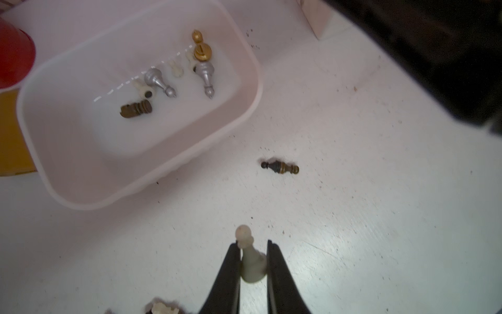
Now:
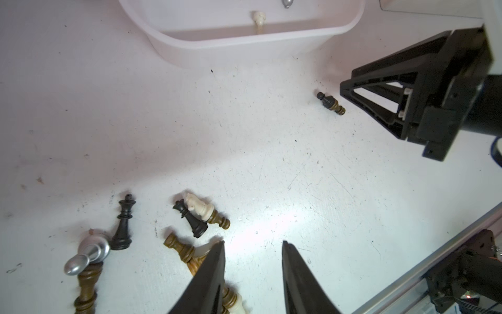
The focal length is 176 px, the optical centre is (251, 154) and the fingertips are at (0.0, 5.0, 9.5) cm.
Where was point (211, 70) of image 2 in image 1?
[156, 182]
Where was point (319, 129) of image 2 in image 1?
[276, 196]
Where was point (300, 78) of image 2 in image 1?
[242, 153]
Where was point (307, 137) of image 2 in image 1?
[264, 209]
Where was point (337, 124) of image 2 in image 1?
[296, 183]
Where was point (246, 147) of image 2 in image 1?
[201, 240]
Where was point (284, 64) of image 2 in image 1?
[222, 147]
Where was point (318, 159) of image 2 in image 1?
[283, 229]
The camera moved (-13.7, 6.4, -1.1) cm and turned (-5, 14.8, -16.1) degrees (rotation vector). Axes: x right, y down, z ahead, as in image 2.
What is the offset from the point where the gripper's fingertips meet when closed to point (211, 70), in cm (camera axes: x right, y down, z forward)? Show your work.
Same point in image 1: (156, 182)
Lens distortion: small
Without the rotation = (156, 182) rotated by (5, -14.8, 16.1) degrees = (84, 131)
Shift in x = 84 - 211 = -127 px
Pixels from centre = 84 - 251 = -167 px
Depth = (focal length * move right - pixels from centre * move ahead) / shift = (176 * (-13.7) - (-167) * (-1.1)) / (-127) = (-2411.2 - 183.7) / (-127) = -2594.9 / (-127) = 20.4 cm
Right of the camera ~ -4.7 cm
Down from the camera ~ -9.1 cm
From the fingertips = (right, down, depth) - fingertips = (-4.7, -9.1, 20.4) - (0.0, 5.0, 9.5) = (-4.7, -14.1, 10.9) cm
If I closed now, would that point be between the fingertips? no
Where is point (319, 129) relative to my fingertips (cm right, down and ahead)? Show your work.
Same point in image 1: (276, 196)
Lens distortion: small
Without the rotation = (276, 196) rotated by (5, -14.8, 16.1) degrees = (220, 179)
Shift in x = 220 - 319 = -99 px
Pixels from centre = 220 - 251 = -31 px
Depth = (focal length * move right - pixels from centre * move ahead) / shift = (176 * (-13.7) - (-31) * (-1.1)) / (-99) = (-2411.2 - 34.1) / (-99) = -2445.3 / (-99) = 24.7 cm
Right of the camera ~ 9.5 cm
Down from the camera ~ -3.2 cm
From the fingertips = (right, down, depth) - fingertips = (9.5, -3.2, 24.7) - (0.0, 5.0, 9.5) = (9.5, -8.2, 15.2) cm
If I closed now, would that point be between the fingertips? no
